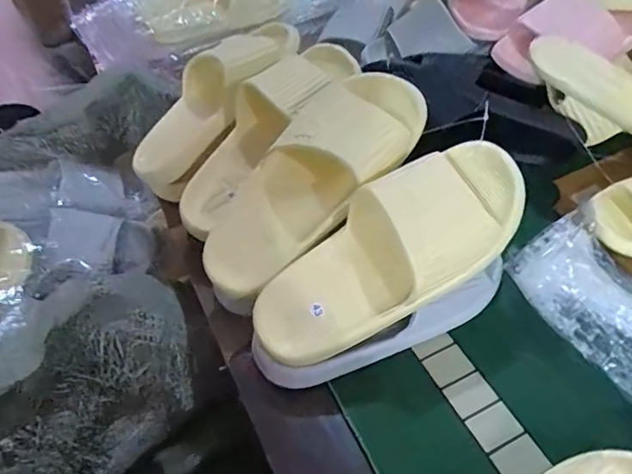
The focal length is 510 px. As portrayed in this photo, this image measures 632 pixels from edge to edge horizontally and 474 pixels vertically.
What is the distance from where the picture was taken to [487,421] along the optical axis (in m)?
0.42

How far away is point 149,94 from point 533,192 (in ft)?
1.84

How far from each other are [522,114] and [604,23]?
8.54 inches

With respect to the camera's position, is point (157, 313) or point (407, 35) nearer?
point (157, 313)

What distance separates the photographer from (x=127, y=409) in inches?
21.61

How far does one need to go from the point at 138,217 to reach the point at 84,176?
92mm

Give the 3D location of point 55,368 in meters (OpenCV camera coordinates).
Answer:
(-0.275, 0.139, 0.535)

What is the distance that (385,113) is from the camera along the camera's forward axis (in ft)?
1.53

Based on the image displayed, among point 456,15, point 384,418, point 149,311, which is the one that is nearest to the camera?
point 384,418

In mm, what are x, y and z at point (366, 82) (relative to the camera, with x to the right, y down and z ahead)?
(49, -150, 491)

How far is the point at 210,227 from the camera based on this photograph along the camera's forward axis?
0.52 metres

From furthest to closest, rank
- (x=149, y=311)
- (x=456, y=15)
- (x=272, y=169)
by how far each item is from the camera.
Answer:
(x=456, y=15), (x=149, y=311), (x=272, y=169)

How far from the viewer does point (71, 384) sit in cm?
53.8

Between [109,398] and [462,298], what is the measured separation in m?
0.39

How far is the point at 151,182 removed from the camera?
1.952 ft

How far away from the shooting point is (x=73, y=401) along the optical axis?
1.746ft

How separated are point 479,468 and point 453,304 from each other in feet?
0.43

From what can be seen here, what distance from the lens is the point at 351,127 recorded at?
1.513 ft

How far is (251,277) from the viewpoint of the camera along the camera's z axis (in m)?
0.47

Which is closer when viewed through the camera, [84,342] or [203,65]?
[84,342]

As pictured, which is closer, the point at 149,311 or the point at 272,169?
the point at 272,169

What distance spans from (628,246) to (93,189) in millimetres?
662

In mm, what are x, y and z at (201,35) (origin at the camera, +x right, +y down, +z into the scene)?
(-199, -349, 878)
